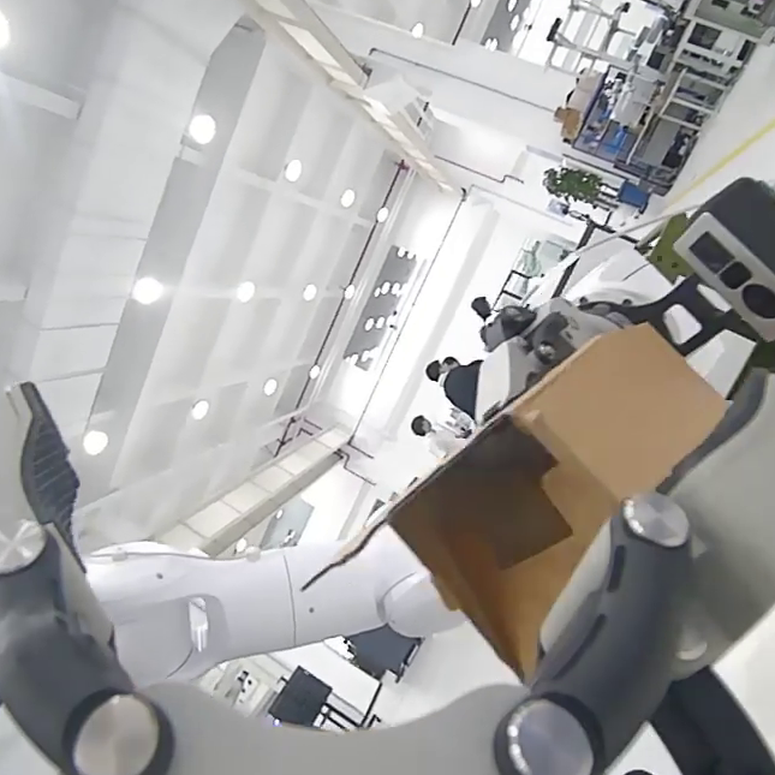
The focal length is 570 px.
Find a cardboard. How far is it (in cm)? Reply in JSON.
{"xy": [504, 523], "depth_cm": 20.2}
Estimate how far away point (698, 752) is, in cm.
7.1
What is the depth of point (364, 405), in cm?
716.5
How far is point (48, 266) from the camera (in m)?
4.441
